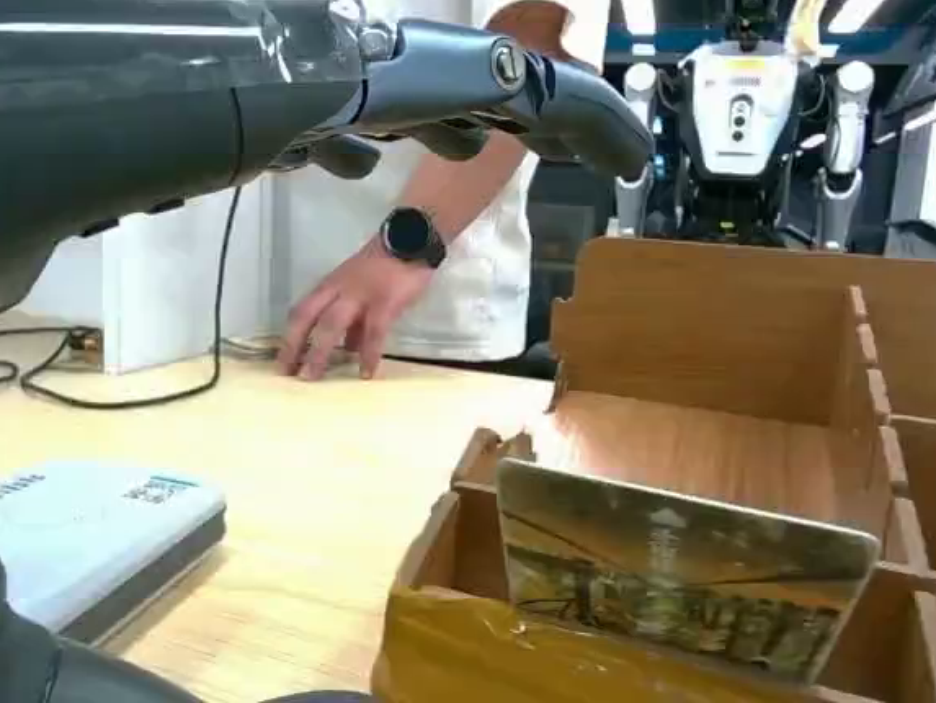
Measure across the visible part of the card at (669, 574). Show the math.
Real span ≈ 5.3 cm
Opposite edges: (503, 540), (847, 611)
Span in pixels = √((847 - 503)² + (611 - 540)²) = 351 px
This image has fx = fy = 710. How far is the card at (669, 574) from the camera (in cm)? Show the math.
Depth = focal length · real span / span in pixels = 710 · 5.3 / 351 = 10.7 cm
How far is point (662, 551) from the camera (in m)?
0.11
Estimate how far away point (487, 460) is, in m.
0.19
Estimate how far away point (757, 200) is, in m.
1.95
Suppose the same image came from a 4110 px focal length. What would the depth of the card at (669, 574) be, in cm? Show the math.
Depth = focal length · real span / span in pixels = 4110 · 5.3 / 351 = 62.1 cm
